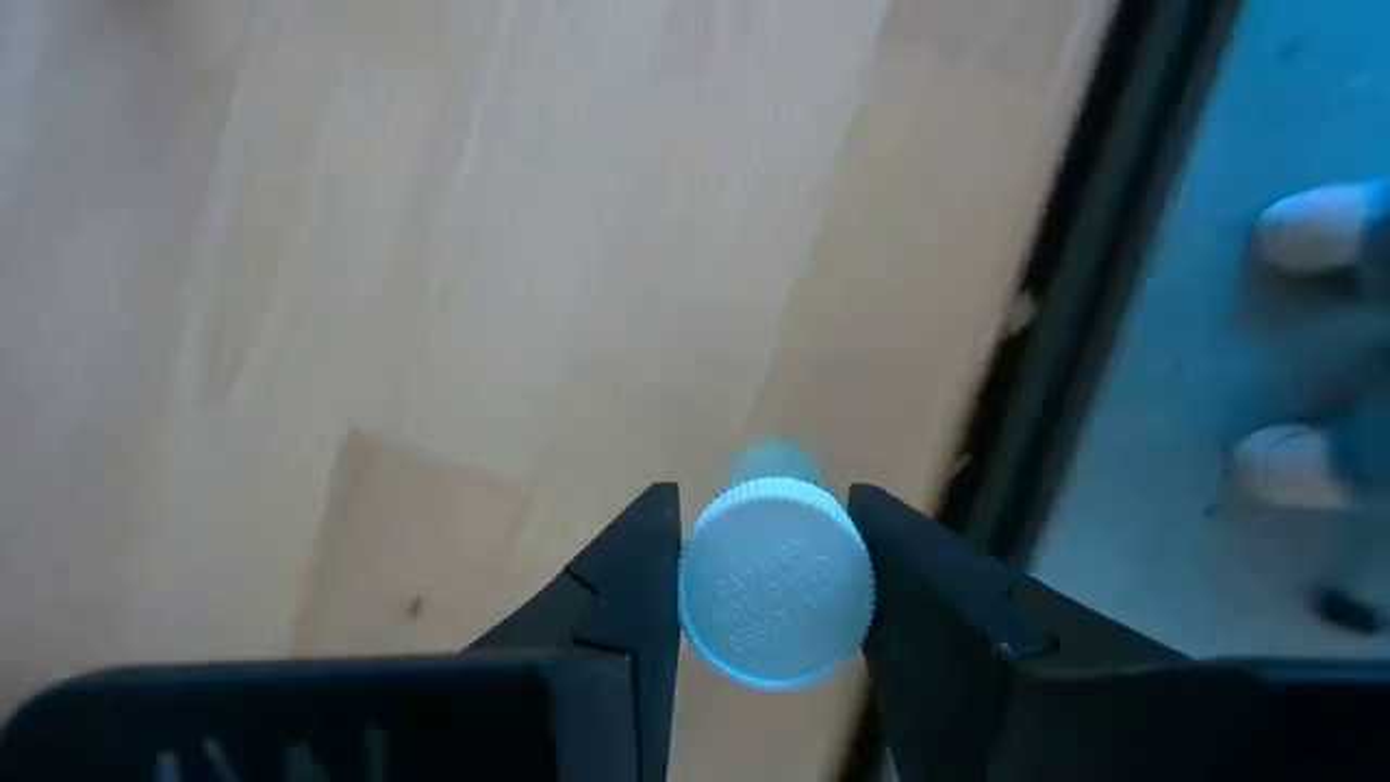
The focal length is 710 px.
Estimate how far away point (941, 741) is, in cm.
7.0
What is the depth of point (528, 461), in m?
0.17
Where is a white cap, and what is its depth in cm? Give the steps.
Location: (774, 557)
Endpoints: (776, 478), (776, 689)
Apparent span = 689 - 478 = 211 px
Actual span ≈ 2.6 cm
Distance = focal length * actual span / apparent span = 710 * 2.6 / 211 = 8.7 cm
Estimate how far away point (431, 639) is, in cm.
17.7
